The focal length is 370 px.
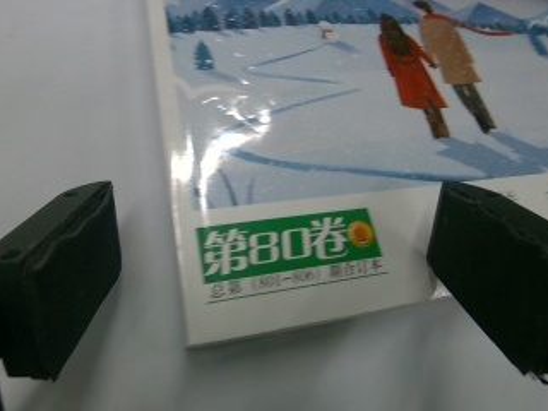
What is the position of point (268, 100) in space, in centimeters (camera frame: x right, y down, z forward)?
(-0.2, -3.2, 11.4)

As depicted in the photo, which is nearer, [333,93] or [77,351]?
[77,351]

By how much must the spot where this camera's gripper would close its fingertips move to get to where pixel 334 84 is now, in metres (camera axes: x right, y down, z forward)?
(0.017, -0.041, 0.011)

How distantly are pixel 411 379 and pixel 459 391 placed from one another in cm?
1.4

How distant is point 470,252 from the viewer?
0.08 m

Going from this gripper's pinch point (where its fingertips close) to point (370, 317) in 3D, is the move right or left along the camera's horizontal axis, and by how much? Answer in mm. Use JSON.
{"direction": "right", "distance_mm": 25}

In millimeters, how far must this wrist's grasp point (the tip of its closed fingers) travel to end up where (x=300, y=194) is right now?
12

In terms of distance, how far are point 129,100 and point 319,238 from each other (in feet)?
0.25

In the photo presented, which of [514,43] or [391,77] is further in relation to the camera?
[514,43]

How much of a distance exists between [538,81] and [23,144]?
18.3 cm

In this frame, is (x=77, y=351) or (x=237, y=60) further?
(x=237, y=60)

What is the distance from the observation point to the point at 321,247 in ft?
0.32

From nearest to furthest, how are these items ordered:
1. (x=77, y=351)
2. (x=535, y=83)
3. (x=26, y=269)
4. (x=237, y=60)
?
1. (x=26, y=269)
2. (x=77, y=351)
3. (x=237, y=60)
4. (x=535, y=83)

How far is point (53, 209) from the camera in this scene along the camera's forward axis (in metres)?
0.07

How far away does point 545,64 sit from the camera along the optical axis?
0.505ft

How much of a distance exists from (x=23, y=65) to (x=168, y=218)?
0.235ft

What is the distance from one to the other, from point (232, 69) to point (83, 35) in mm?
57

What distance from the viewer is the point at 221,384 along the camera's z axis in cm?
9.3

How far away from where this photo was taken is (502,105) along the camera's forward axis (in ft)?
0.45

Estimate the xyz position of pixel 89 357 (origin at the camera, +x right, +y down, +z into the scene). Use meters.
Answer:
(-0.045, 0.037, 0.088)

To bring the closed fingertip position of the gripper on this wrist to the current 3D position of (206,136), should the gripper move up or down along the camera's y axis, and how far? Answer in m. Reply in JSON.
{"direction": "up", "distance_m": 0.021}

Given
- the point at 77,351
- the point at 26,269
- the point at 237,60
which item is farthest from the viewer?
the point at 237,60

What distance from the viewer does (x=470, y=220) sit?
0.08 metres

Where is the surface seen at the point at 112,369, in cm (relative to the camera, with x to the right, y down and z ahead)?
(-4.0, 4.0, 8.8)

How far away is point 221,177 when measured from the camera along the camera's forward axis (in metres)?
0.10

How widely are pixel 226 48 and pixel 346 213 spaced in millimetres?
65

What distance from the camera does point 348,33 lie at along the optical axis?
5.30 inches
